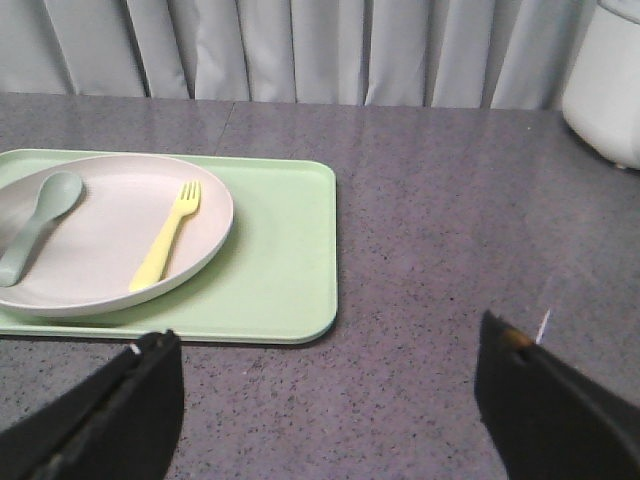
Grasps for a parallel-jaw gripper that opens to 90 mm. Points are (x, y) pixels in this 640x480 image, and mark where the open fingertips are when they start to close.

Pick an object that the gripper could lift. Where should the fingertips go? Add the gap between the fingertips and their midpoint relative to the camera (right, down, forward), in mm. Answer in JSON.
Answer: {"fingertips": [[319, 235], [346, 236]], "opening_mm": 26, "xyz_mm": [15, 7, 464]}

